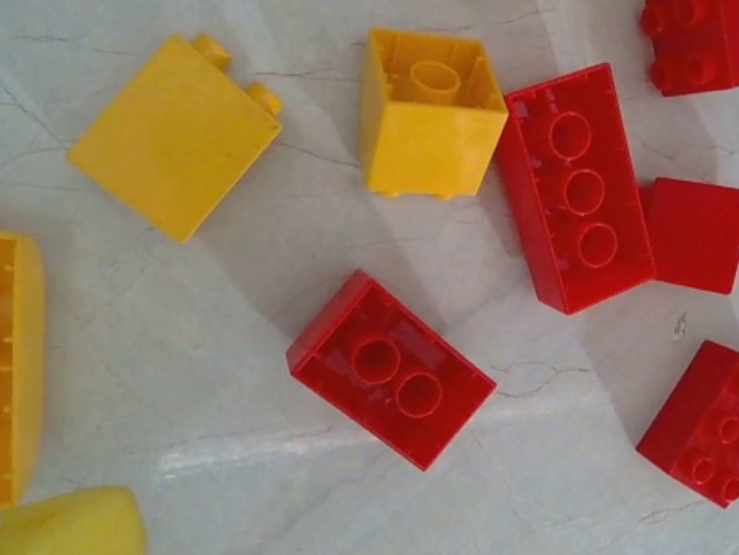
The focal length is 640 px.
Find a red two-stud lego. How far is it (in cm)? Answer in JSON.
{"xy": [363, 354], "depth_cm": 16.7}
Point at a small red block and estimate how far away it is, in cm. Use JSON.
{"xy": [697, 221], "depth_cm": 19.0}
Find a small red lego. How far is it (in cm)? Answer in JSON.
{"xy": [709, 20], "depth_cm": 17.4}
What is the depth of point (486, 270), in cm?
19.5
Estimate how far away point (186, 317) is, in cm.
17.0
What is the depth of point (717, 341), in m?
0.23
